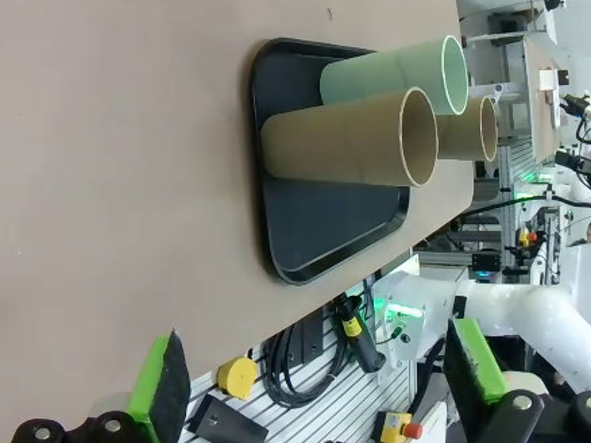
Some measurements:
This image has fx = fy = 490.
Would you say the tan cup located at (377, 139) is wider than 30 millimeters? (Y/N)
Y
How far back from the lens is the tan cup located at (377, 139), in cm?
39.2
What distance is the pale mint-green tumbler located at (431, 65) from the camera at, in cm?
47.8
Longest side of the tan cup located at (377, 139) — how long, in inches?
6.5
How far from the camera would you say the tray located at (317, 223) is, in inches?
22.2
